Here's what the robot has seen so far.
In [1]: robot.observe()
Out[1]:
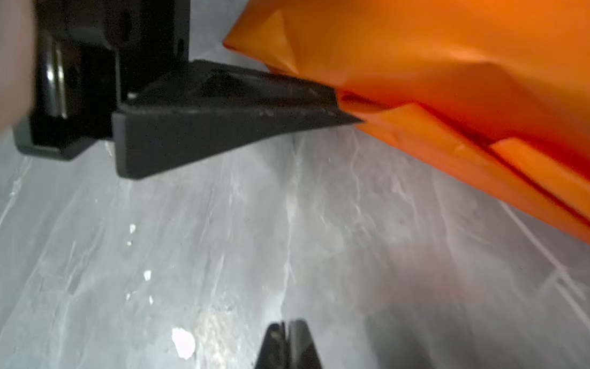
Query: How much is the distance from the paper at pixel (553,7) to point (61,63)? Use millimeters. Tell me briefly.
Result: They're about 111 mm apart.
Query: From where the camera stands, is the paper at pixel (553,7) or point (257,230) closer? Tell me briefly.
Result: That's the paper at pixel (553,7).
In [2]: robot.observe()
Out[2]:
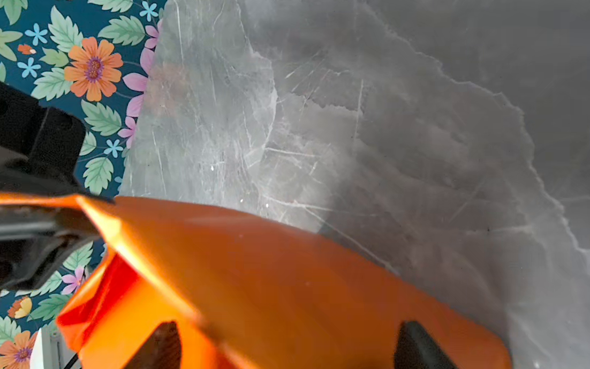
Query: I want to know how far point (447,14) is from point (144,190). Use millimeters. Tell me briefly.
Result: They're about 466 mm apart.
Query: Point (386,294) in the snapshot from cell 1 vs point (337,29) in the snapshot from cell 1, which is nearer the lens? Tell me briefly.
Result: That would be point (337,29) in the snapshot from cell 1.
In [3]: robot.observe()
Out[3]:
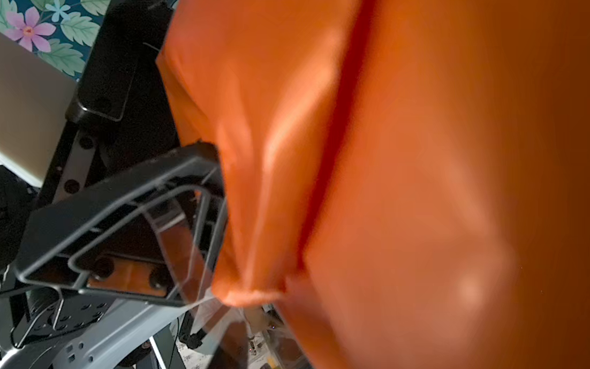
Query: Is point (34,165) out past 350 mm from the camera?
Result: No
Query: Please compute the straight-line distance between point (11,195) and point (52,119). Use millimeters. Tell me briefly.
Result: Estimated: 69 mm.
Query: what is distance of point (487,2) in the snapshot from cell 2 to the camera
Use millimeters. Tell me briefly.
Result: The camera is 185 mm from point (487,2) in the snapshot from cell 2.
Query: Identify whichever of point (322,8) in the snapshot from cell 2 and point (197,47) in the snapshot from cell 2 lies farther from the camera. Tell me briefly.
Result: The more distant is point (197,47) in the snapshot from cell 2.
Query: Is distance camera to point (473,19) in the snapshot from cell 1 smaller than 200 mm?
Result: Yes
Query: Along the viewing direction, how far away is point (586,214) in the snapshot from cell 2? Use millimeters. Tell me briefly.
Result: It's about 153 mm away.
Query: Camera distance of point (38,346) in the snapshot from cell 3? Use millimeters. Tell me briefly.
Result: Around 285 mm.
